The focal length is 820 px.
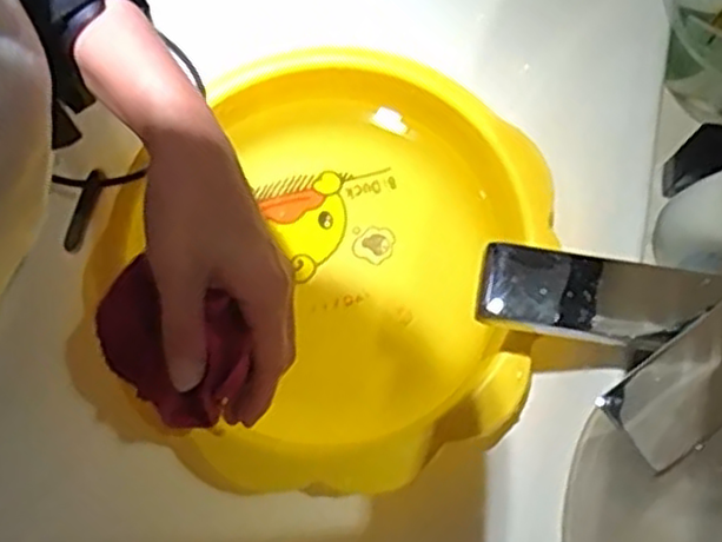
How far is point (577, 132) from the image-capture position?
1.938ft

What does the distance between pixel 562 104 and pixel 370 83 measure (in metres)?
0.141

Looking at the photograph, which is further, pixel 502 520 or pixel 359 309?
pixel 359 309

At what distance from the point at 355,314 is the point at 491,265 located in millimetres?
169

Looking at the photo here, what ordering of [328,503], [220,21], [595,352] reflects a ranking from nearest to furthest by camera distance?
[595,352], [328,503], [220,21]

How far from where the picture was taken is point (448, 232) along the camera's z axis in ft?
1.961

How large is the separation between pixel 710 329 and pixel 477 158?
0.636ft

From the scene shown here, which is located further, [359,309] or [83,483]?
[359,309]

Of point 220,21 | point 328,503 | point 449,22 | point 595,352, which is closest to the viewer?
point 595,352

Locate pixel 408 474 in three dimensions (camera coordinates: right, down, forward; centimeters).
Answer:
(2.8, 12.1, 48.7)

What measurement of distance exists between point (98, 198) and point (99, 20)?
180 millimetres

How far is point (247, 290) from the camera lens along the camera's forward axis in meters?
0.380

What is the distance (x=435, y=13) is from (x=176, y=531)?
0.421 meters

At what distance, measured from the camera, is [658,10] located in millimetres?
556

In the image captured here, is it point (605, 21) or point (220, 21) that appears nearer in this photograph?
point (605, 21)

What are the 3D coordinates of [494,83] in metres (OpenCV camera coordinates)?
(0.101, -0.142, 0.620)

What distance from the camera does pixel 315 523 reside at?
1.786ft

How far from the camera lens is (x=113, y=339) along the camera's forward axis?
16.48 inches

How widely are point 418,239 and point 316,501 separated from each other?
20.0 centimetres

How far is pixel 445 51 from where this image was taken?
0.638 m

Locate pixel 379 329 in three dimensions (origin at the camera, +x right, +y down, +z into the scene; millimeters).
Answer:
(13, 42, 585)

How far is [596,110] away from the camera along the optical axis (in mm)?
578

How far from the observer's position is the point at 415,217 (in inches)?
23.82
